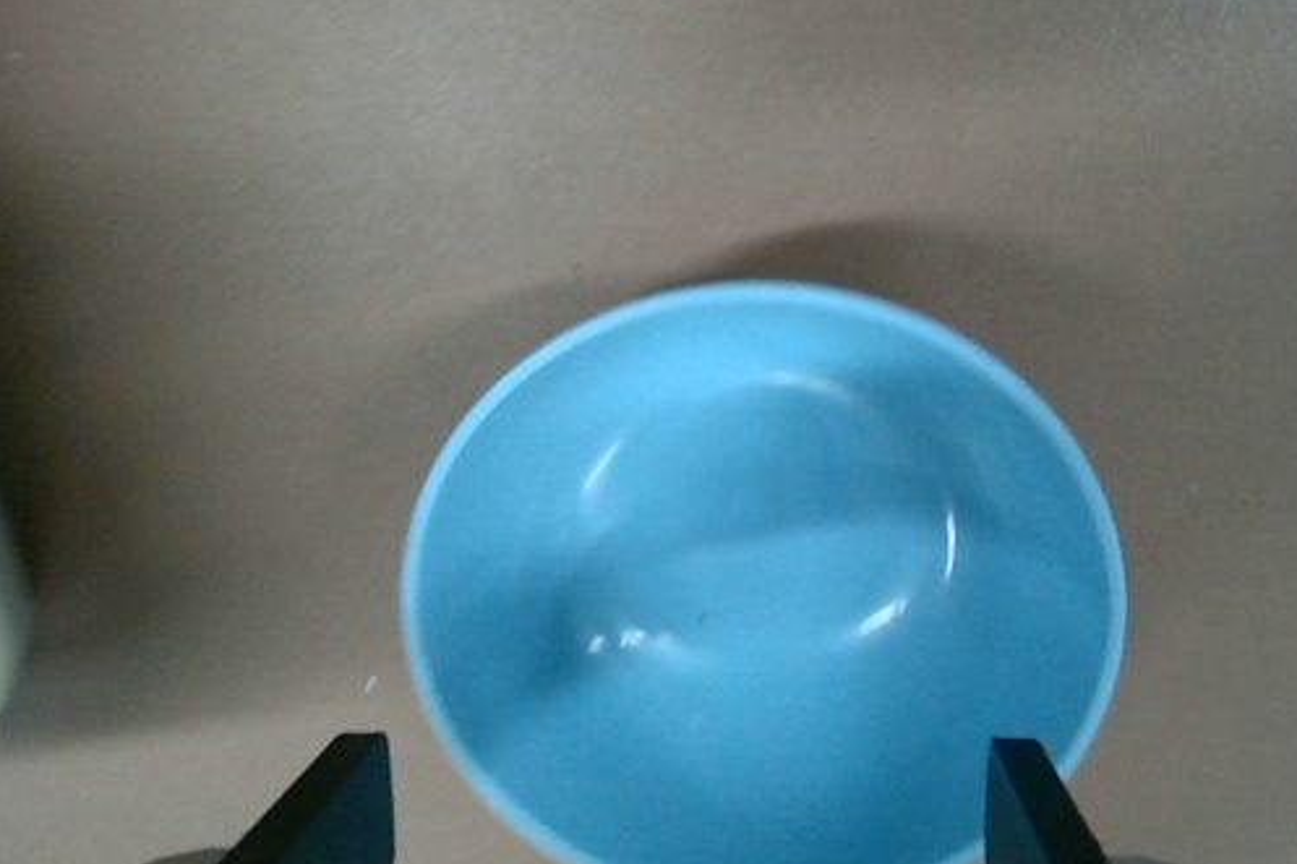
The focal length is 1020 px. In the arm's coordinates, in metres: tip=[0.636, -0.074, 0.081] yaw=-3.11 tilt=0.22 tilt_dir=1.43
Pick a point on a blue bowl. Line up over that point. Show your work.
Blue bowl: at (758, 549)
Where the gripper would land: (717, 596)
Offset right in the picture ≈ 0.009 m
Offset up in the picture ≈ 0.012 m
Picture right, in the arm's axes = (cos(yaw), sin(yaw)) = (cos(-3.11), sin(-3.11)) = (-1.000, -0.032)
Picture up, in the arm's axes = (-sin(yaw), cos(yaw)) = (0.032, -1.000)
Move = offset right * picture right + offset up * picture up = 0.009 * (-1.000, -0.032) + 0.012 * (0.032, -1.000) = (-0.009, -0.012) m
Target = tip + move = (0.636, -0.074) + (-0.009, -0.012) = (0.627, -0.086) m
Distance to move = sqrt((-0.009)^2 + (-0.012)^2) = 0.015 m
Lined up before moving (within 0.02 m)? 0.015 < 0.02, so yes
